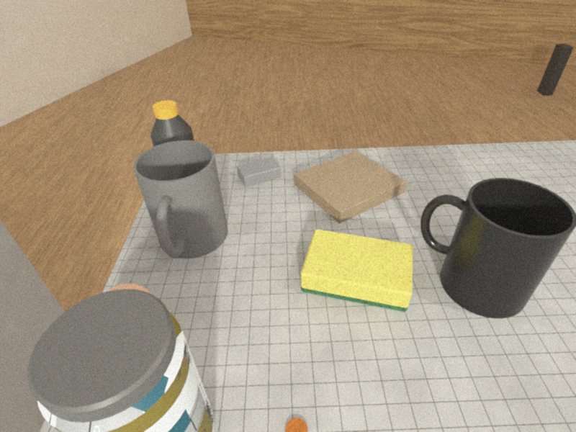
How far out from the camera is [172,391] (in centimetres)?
20.7

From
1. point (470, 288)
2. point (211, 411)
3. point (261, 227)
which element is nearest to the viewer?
point (211, 411)

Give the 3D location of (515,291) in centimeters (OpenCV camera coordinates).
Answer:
(21.0, 7.0, 34.0)

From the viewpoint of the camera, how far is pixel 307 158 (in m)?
0.611

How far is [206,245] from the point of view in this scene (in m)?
0.438

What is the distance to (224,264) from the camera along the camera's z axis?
0.433m

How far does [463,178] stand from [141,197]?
159.1 centimetres

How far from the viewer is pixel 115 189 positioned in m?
1.868

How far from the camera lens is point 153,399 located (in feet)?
0.644

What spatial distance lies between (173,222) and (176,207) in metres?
0.024

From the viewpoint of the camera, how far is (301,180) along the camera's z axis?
1.730ft

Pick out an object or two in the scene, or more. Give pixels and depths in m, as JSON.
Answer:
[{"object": "box", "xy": [348, 185], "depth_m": 0.513}, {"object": "jar", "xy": [118, 369], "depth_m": 0.191}, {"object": "block", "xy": [258, 171], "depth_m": 0.550}, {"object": "sponge", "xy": [358, 270], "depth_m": 0.381}]

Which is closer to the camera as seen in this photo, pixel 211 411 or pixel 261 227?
pixel 211 411

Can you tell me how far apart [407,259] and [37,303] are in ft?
2.706

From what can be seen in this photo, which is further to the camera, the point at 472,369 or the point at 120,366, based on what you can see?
the point at 472,369

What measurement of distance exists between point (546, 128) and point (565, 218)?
7.781 feet

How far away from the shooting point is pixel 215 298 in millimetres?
396

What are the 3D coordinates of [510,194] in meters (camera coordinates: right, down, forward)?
(0.222, -0.021, 0.368)
